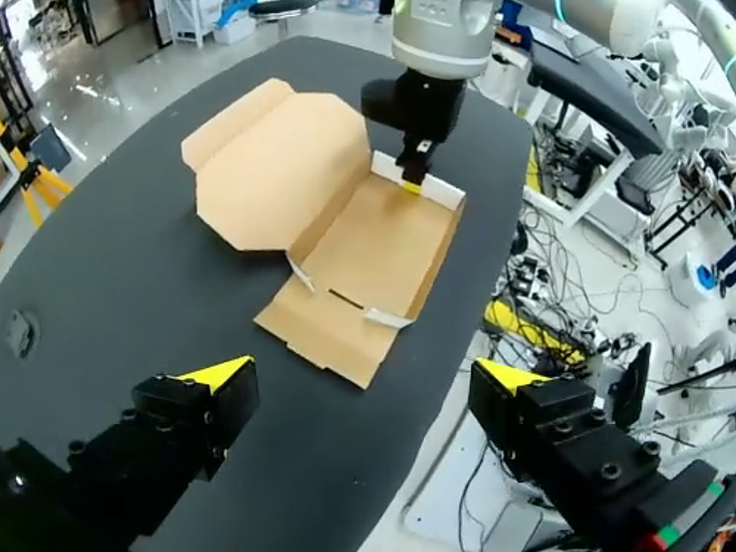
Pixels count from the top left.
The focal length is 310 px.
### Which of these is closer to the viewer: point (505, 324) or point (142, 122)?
point (505, 324)

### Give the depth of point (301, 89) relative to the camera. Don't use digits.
fifty-three centimetres

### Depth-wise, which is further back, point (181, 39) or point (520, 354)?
point (181, 39)

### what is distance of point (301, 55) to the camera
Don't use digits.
sixty centimetres

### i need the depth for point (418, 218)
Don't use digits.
forty-one centimetres

